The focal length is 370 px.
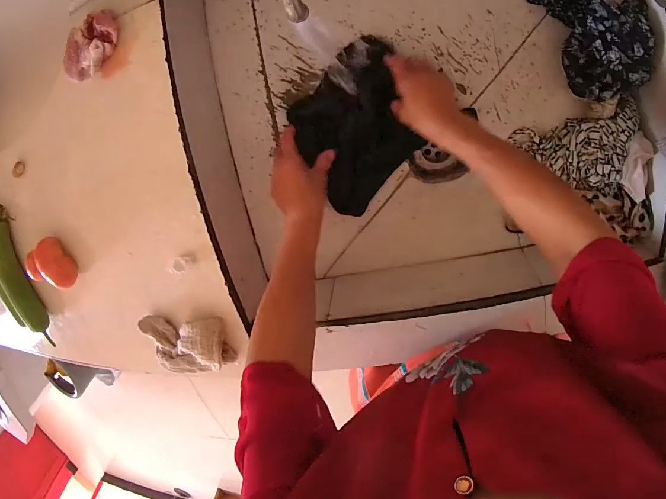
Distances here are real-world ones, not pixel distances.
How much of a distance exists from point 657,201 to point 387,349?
50.6cm

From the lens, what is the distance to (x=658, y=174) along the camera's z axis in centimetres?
39.3

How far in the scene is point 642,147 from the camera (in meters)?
0.387

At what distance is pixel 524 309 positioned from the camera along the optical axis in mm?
453

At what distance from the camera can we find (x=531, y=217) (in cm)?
31.0

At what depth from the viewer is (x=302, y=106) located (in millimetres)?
535

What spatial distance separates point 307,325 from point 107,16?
485mm

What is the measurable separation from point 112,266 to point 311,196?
36.0 centimetres

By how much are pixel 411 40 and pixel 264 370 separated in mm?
469

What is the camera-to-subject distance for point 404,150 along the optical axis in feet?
1.760

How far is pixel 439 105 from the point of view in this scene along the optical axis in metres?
0.391

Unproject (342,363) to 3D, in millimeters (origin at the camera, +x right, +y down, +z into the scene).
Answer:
(12, 185, 571)

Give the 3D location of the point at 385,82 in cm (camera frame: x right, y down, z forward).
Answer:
(7.0, -23.8, 47.5)

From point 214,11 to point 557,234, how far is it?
0.555 meters

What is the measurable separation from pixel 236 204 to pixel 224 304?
0.164 meters

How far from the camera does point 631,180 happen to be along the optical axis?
0.423m

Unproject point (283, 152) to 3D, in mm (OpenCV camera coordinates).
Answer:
(-70, -132, 486)

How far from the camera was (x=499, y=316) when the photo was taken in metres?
0.458
